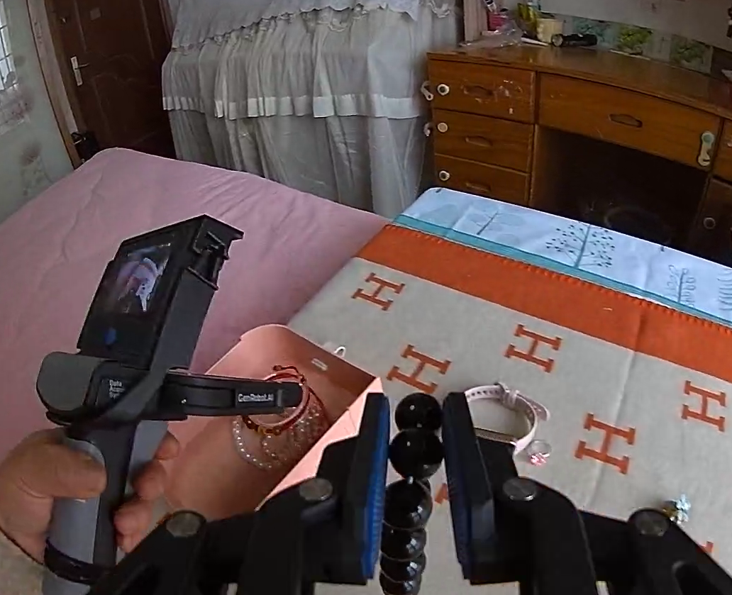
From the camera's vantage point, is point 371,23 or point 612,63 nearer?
point 612,63

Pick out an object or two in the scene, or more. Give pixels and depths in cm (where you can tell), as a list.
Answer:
- wooden desk (626, 116): 86.4 cm
- box (335, 428)
- black bead bracelet (413, 485)

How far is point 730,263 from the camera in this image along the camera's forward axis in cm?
85.9

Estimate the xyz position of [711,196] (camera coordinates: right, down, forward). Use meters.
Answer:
(0.855, -0.256, 0.809)

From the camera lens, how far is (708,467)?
24.6 cm

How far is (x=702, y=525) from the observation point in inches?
8.43

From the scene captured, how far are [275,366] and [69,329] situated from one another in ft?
1.950

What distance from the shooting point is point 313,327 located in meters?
0.438

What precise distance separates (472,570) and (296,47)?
1565mm

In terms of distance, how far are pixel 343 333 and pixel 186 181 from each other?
2.903 ft

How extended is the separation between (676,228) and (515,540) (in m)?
1.423

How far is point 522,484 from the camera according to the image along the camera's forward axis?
75 millimetres

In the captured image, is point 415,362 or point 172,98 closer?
point 415,362

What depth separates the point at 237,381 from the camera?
0.213m

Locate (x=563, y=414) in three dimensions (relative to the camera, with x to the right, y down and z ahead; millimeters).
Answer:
(159, 97, 318)

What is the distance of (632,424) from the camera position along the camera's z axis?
29.5cm

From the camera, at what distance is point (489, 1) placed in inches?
46.35

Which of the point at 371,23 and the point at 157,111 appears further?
the point at 157,111
